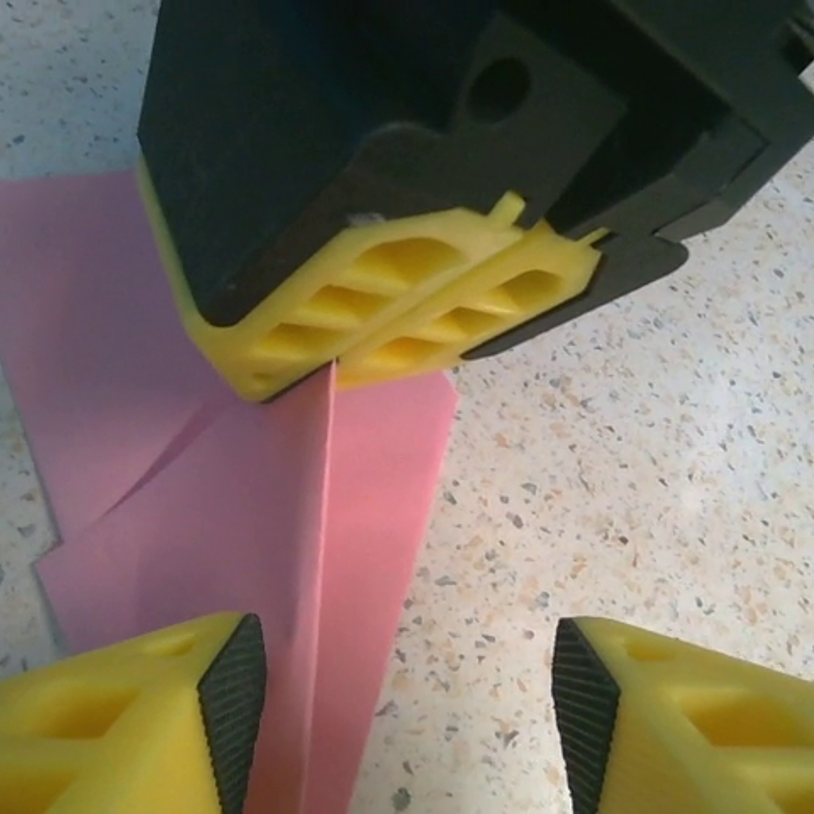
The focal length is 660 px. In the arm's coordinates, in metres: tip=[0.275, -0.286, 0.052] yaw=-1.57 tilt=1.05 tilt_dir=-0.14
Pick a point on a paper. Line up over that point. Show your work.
Paper: at (202, 501)
Going straight down, the gripper lands at: (356, 693)
Gap right in the image ≈ -0.035 m
Gap up in the image ≈ 0.036 m
Image right, in the arm's axes = (cos(yaw), sin(yaw)) = (cos(-1.57), sin(-1.57)) = (0.001, -1.000)
Image up, in the arm's axes = (-sin(yaw), cos(yaw)) = (1.000, 0.001)
Move = gap right × image right + gap up × image up = -0.035 × (0.001, -1.000) + 0.036 × (1.000, 0.001) = (0.036, 0.035) m
New position = tip + move = (0.275, -0.286) + (0.036, 0.035) = (0.311, -0.251) m
Length of the move = √(0.036² + 0.035²) = 0.050 m
Already lined up (within 0.02 m)? 0.050 ≥ 0.02, so no
